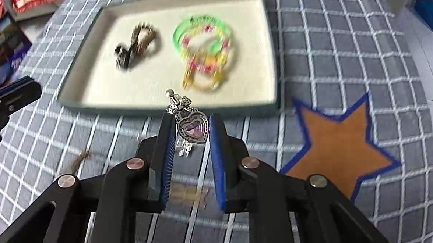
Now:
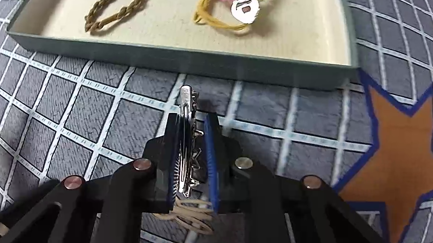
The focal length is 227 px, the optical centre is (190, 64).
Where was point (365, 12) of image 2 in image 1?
[301, 54]
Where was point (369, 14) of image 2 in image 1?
[305, 55]
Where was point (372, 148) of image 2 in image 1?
[305, 147]
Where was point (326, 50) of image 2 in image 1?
[264, 92]
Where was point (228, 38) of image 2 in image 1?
[204, 94]
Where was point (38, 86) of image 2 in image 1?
[86, 137]
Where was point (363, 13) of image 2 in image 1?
[300, 56]
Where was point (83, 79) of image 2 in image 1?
[119, 130]
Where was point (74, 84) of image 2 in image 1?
[113, 133]
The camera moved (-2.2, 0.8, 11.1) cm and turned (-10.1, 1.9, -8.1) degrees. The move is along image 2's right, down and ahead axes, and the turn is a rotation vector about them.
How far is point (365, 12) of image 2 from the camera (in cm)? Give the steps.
In image 1: (301, 54)
Lens distortion: too large to triangulate
Depth by eye ≈ 16.1 cm
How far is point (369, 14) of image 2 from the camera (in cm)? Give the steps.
In image 1: (305, 55)
Lens distortion: too large to triangulate
Depth by eye ≈ 16.0 cm
